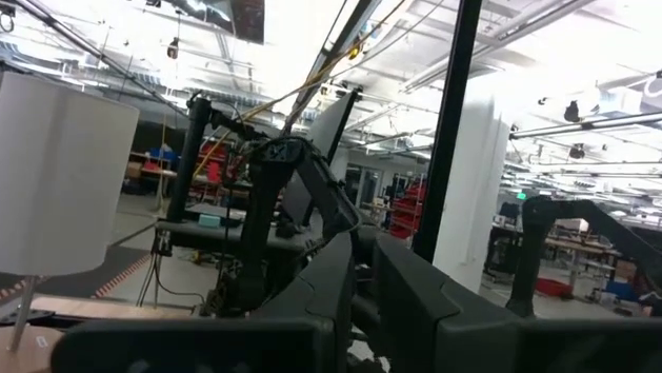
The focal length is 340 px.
Depth of the spot at (633, 83) from the viewer? Use feet. Just the number. 12.1
From the spot at (62, 70), how far is the spot at (350, 152)? Use feet. Just the number. 13.2
What's the depth of the spot at (350, 152) in this frame? Use feet. Just the number. 17.0
